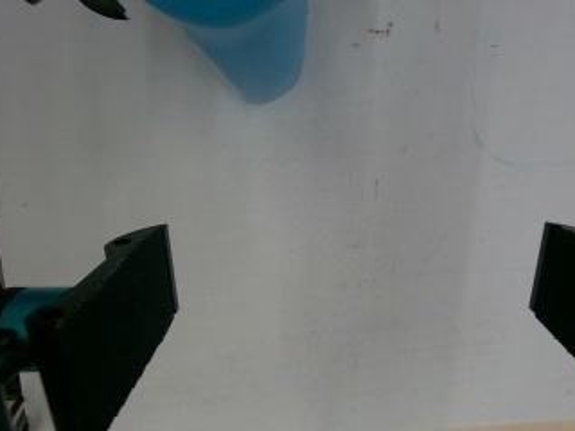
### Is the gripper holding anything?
No, the gripper is open and there is nothing between its fingers.

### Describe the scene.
An open gripper is seen over a mostly bare, whitish surface with small marks and faint blue lines. A blue object, rounded at its lower end, is partly visible at the top, with a small dark shape near the top left corner.

### distance from camera to the spot at 509,236?
Looks like 255mm.

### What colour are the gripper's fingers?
The gripper's fingers are black.

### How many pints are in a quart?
Two pints

